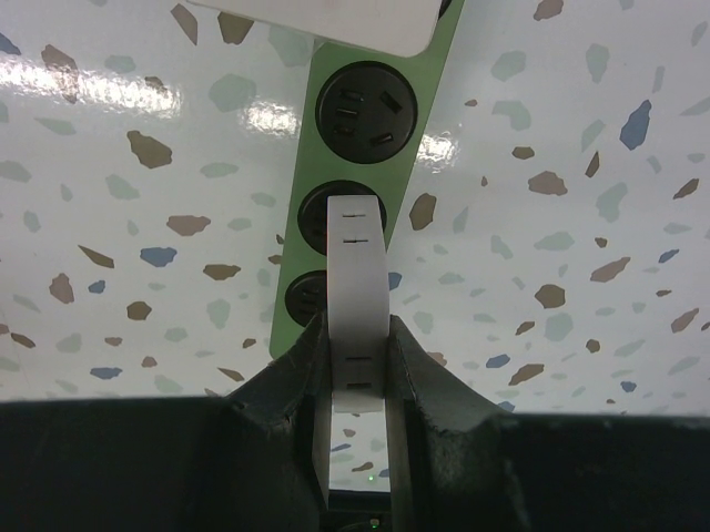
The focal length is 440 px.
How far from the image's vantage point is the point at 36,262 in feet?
0.72

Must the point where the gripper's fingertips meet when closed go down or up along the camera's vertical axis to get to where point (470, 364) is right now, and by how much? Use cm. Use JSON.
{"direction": "down", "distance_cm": 4.1}

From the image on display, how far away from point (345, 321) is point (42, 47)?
160 mm

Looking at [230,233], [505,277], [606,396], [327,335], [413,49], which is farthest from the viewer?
[606,396]

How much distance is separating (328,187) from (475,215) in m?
0.08

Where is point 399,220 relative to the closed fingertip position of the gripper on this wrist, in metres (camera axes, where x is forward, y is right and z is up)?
(0.068, 0.019, 0.044)

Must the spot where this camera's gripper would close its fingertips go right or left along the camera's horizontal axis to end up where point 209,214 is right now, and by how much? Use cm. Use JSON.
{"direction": "left", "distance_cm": 7.3}

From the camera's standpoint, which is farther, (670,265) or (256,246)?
(670,265)

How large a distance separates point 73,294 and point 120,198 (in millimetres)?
70

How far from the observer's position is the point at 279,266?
23.1cm

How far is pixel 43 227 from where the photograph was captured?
21.0cm

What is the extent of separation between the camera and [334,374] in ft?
0.42

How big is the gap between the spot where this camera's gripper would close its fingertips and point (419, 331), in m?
0.12

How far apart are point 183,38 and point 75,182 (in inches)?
3.36

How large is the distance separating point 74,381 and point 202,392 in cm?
7.9

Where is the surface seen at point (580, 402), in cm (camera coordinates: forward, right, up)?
(31.4, 15.7, -9.4)

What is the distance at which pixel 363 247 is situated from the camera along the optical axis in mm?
134

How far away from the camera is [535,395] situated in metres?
0.31

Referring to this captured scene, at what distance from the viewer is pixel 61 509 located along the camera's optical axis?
3.0 cm

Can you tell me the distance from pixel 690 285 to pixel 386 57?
0.746ft

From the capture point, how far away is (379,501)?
14.83 inches

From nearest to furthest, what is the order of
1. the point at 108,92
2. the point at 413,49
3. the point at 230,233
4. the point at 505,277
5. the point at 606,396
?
the point at 413,49 < the point at 108,92 < the point at 230,233 < the point at 505,277 < the point at 606,396

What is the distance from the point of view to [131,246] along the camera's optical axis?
219 mm

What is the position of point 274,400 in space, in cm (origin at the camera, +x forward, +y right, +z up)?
(7.8, -1.6, -2.3)

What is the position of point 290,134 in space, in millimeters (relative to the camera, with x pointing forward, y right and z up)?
(190, -32, 60)

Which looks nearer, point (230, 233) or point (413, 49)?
point (413, 49)
